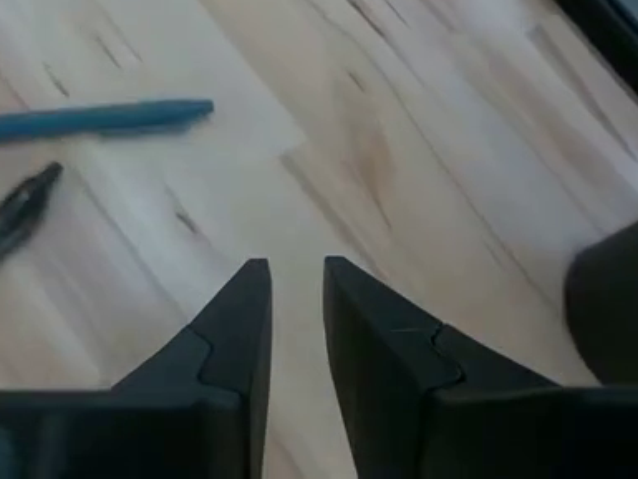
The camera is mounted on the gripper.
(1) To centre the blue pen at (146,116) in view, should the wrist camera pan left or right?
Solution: Left.
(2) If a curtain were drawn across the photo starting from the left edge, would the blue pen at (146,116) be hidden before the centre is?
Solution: Yes.
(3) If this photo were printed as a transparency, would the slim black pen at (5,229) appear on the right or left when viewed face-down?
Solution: Right.
